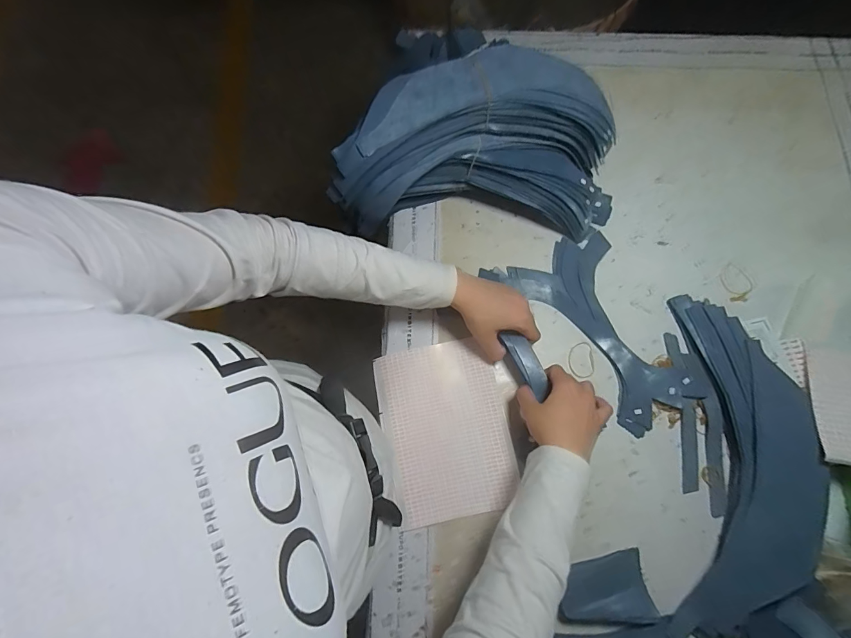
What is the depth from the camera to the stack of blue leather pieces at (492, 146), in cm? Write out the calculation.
Edge pixels: (332, 151), (608, 151)
Real size parallel to the image plane ≈ 34.1 cm
Apparent size = 608 − 332 = 276 px
Focal length ≈ 400 px
Depth = focal length × real size ÷ apparent size = 400 × 34.1 ÷ 276 = 49.4 cm
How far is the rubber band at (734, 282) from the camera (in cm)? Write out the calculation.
Edge pixels: (727, 263), (746, 300)
Real size parallel to the image plane ≈ 5.5 cm
Apparent size = √((746 − 727)² + (300 − 263)²) = 42 px
Depth = focal length × real size ÷ apparent size = 400 × 5.5 ÷ 42 = 52.4 cm
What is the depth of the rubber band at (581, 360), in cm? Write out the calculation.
Edge pixels: (581, 342), (581, 378)
Real size parallel to the image plane ≈ 4.6 cm
Apparent size = 378 − 342 = 36 px
Depth = focal length × real size ÷ apparent size = 400 × 4.6 ÷ 36 = 51.1 cm
